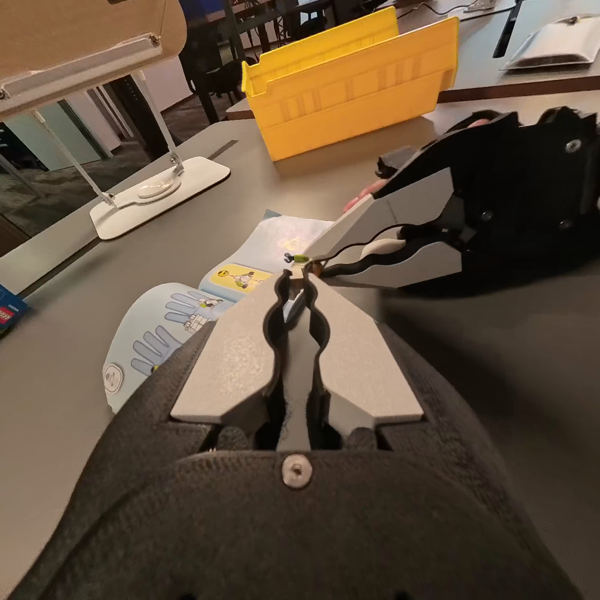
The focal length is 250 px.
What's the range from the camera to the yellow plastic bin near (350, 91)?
approx. 13.9 in
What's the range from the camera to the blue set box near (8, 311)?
approx. 10.8 in
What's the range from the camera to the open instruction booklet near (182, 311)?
approx. 7.2 in
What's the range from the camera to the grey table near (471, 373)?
approx. 6.1 in
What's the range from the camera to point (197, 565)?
approx. 1.5 in
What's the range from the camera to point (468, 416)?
approx. 2.5 in
